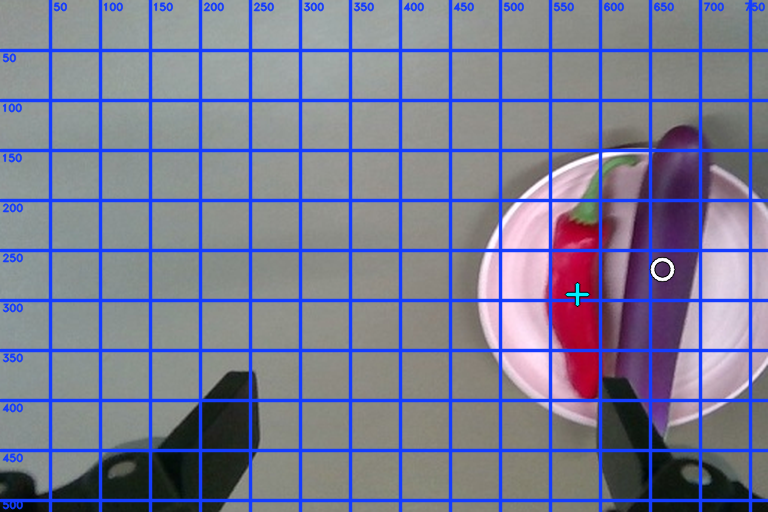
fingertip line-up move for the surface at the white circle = Right by 12.5 centimeters, up by 0.3 centimeters
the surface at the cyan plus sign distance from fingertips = 21.7 centimeters
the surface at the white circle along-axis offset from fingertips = 17.3 centimeters
